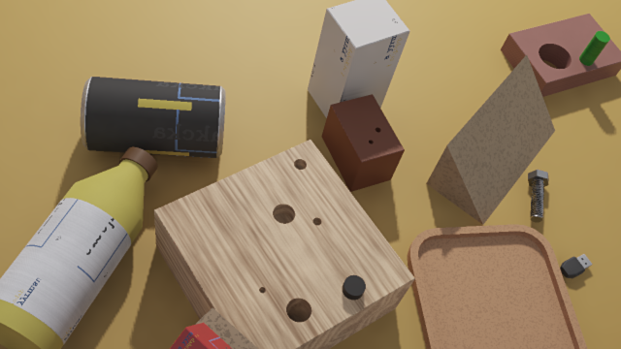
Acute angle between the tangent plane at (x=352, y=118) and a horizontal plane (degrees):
0°
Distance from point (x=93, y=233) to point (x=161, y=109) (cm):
13 cm
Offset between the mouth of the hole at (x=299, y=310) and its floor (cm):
4 cm
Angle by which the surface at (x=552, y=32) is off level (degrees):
0°
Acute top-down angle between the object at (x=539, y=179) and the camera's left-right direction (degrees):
77°
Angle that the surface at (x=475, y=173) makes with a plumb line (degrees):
46°
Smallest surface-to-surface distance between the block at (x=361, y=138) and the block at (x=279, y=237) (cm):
3 cm
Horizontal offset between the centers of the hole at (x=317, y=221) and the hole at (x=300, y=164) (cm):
6 cm
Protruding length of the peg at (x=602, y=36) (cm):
4 cm
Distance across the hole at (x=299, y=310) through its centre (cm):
2 cm
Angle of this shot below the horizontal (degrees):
56°
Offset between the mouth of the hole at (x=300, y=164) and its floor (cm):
1 cm
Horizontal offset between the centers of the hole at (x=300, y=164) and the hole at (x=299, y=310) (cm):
13 cm
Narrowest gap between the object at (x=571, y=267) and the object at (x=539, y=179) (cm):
4 cm
